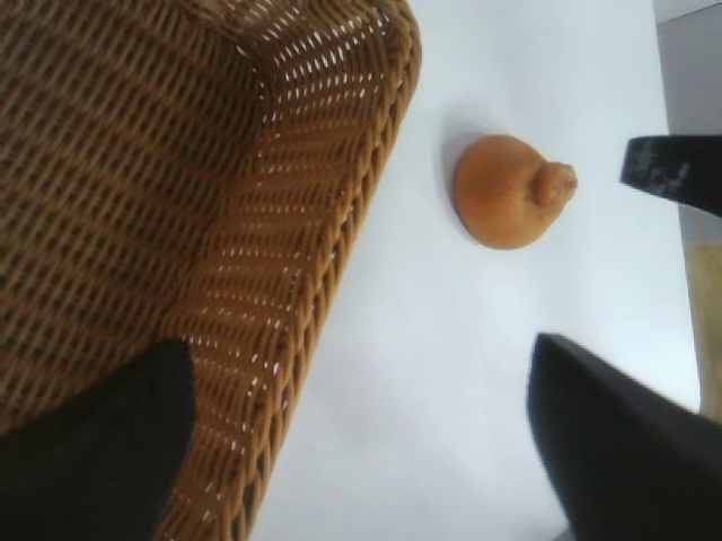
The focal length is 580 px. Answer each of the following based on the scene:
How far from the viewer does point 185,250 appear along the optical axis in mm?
276

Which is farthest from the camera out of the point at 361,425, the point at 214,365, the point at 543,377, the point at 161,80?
the point at 361,425

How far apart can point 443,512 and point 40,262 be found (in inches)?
11.74

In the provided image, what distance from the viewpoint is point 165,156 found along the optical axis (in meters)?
0.271

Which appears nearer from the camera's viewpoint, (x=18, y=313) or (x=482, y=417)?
(x=18, y=313)

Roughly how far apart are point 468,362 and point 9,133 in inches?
12.20

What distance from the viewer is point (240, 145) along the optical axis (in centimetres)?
29.3

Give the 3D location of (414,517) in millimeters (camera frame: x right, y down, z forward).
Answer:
(30, 171, 381)

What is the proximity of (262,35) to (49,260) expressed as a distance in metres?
0.141

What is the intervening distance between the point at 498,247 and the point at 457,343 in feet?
0.245

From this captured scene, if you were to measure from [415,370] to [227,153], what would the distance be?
189 millimetres

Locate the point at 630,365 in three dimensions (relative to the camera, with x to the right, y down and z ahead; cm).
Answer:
(24.8, 10.5, 55.5)

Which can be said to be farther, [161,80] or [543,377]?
[161,80]

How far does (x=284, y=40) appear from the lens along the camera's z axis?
0.279 metres

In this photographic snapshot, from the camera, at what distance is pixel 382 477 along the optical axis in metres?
0.366

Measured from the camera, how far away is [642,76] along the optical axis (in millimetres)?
589

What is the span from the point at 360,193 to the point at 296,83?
94 millimetres

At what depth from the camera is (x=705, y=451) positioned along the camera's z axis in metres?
0.074

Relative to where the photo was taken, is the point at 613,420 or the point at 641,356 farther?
the point at 641,356

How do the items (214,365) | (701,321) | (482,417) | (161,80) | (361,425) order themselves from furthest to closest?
(701,321) > (482,417) > (361,425) > (161,80) > (214,365)

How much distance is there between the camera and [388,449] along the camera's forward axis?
0.369m

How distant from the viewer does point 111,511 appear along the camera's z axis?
3.48 inches

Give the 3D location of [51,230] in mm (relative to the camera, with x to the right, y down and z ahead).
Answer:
(-131, -10, 243)
